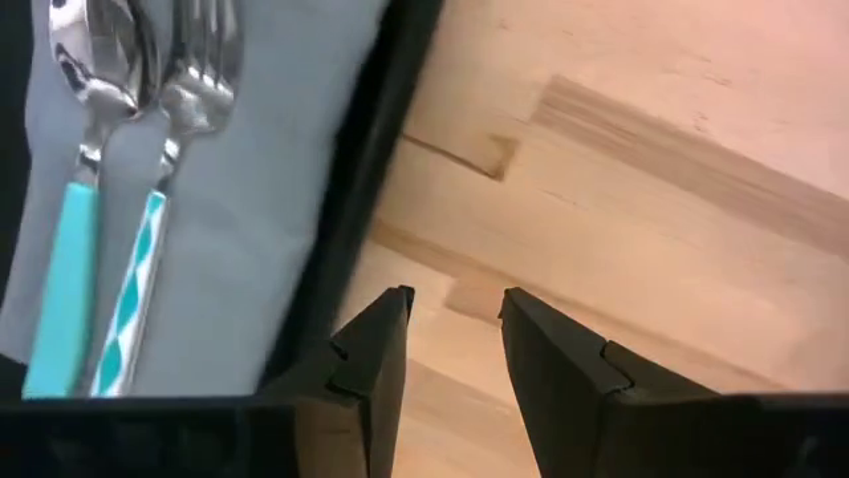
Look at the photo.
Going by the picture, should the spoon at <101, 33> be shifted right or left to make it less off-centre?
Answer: right
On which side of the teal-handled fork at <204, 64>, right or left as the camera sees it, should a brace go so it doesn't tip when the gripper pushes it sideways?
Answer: left
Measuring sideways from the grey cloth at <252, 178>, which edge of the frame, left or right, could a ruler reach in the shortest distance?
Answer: left
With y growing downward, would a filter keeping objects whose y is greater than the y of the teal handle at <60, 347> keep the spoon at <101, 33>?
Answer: no
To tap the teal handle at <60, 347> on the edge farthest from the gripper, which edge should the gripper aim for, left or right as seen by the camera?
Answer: left
